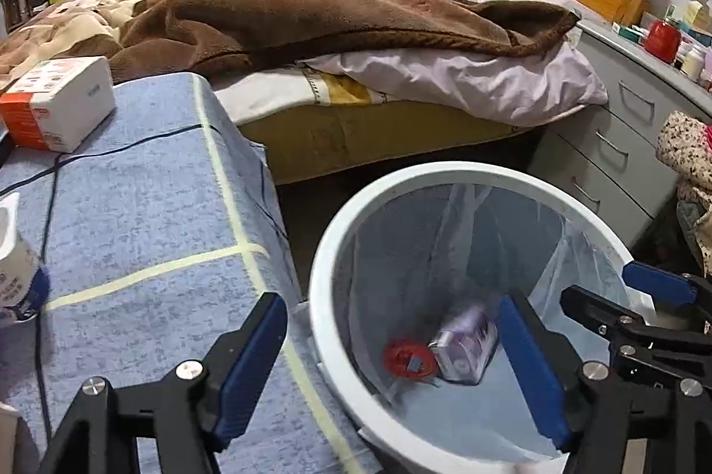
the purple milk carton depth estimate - 30.4 cm
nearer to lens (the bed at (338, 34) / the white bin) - the white bin
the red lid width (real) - 4.7 cm
